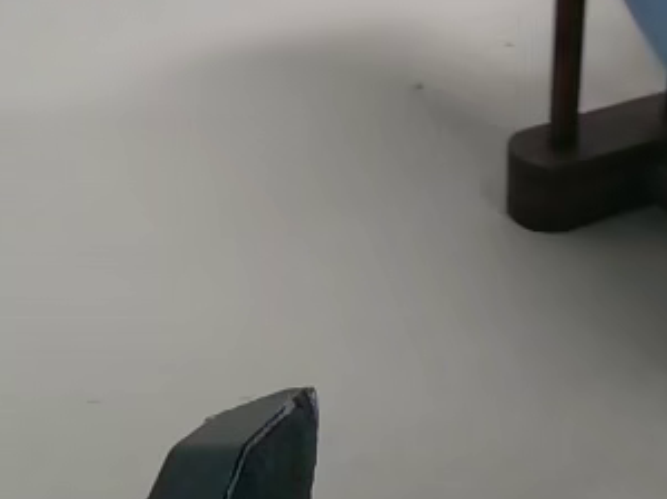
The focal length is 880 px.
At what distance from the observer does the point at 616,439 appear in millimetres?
162

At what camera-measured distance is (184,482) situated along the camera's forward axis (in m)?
0.07

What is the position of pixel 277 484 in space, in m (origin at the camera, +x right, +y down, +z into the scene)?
(-0.005, 0.023, 0.084)

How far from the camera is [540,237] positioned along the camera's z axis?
0.22m

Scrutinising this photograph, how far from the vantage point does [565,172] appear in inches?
8.44

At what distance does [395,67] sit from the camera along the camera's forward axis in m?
0.31

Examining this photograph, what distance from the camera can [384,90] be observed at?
0.30 metres

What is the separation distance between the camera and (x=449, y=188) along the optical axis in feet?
0.81

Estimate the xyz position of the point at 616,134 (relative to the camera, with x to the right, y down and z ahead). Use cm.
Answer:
(7.3, -3.0, 22.2)

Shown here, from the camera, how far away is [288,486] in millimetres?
89

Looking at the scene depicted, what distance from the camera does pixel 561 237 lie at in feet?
0.73
